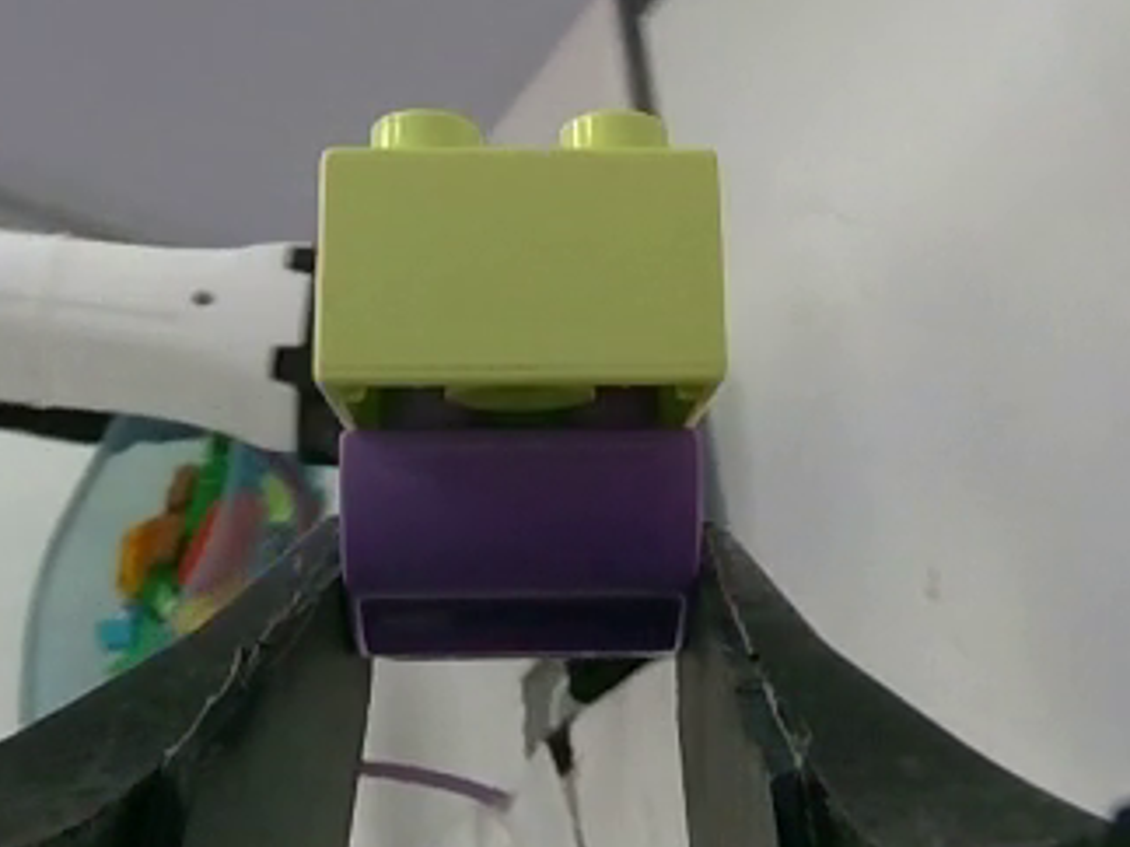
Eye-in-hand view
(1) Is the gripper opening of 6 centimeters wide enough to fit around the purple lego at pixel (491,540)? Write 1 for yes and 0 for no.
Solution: 1
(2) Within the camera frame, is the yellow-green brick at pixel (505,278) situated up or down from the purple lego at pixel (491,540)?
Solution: Up
